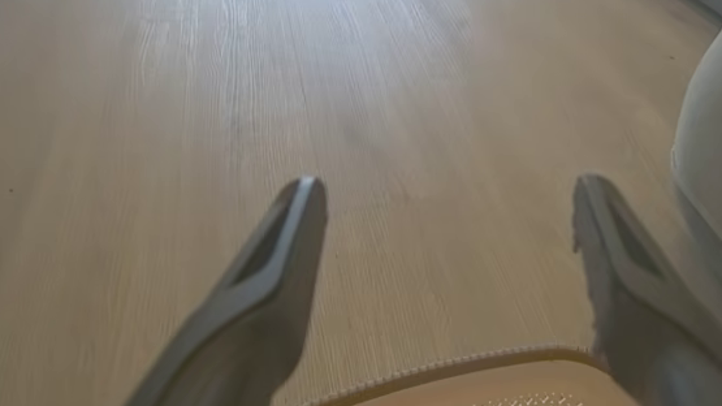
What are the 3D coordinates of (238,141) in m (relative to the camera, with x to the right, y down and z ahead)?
(-0.176, -0.092, 0.967)

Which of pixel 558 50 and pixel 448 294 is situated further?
pixel 558 50

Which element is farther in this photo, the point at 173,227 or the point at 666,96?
the point at 666,96

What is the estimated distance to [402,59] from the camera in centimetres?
112.4

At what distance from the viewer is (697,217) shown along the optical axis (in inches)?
25.93

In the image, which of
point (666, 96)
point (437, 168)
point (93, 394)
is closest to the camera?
point (93, 394)

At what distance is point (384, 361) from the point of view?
67.3cm

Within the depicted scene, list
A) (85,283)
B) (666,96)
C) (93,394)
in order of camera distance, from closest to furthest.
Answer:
(93,394), (85,283), (666,96)

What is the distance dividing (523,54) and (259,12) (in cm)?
53.2

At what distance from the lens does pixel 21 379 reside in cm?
70.6

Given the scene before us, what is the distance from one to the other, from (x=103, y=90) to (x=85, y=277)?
409mm

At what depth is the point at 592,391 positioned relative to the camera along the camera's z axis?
1.585ft

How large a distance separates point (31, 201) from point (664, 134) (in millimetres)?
892

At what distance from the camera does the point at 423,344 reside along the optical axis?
2.259ft

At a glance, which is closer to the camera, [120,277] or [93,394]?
[93,394]

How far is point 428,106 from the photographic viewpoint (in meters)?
1.01

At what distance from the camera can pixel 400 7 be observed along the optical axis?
127.5 cm

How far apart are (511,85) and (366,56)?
0.882 feet

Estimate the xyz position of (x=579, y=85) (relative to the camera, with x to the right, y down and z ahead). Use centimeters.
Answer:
(36.9, -19.8, 103.7)

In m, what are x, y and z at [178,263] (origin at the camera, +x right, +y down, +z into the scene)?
(-0.208, 0.067, 0.800)

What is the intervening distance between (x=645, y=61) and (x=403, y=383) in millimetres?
873

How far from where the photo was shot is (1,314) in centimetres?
76.8

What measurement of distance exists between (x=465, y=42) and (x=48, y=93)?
0.70m
